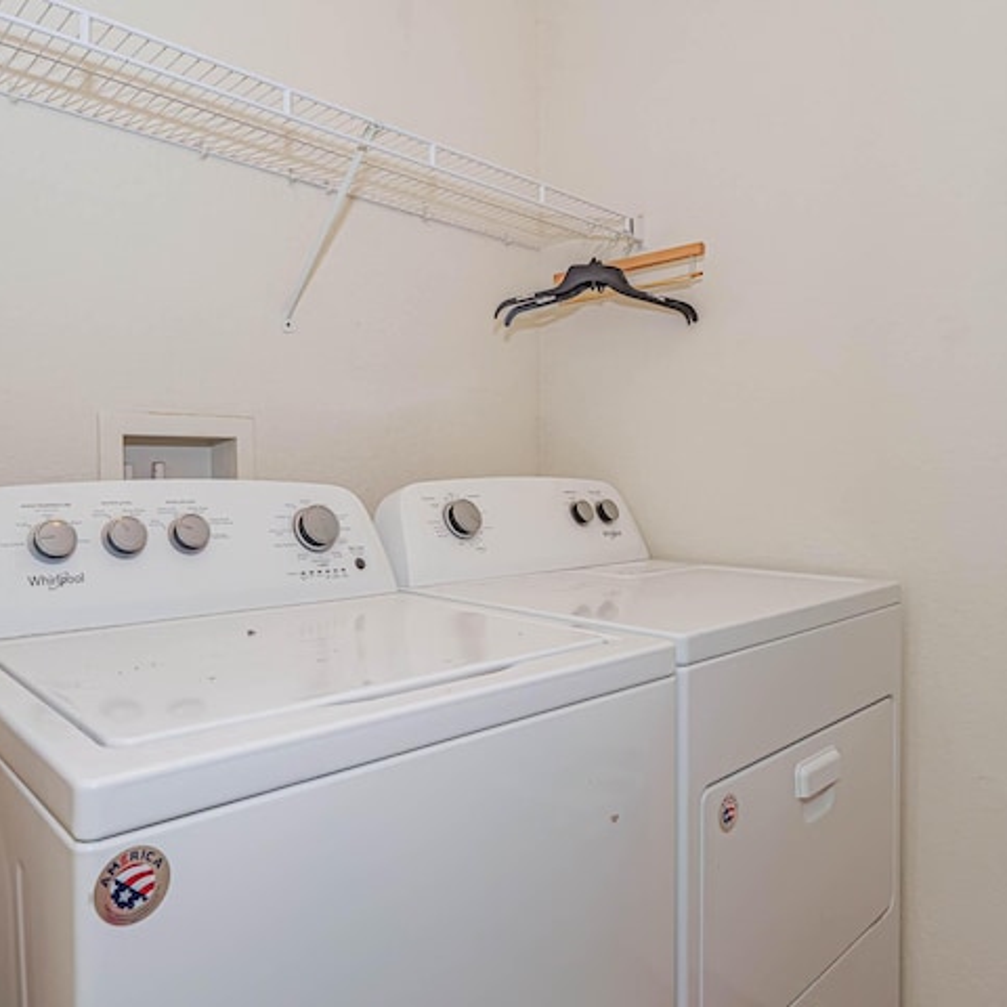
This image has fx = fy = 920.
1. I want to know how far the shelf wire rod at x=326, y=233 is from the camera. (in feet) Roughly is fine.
5 feet
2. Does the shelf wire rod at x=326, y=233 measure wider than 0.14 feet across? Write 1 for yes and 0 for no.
0
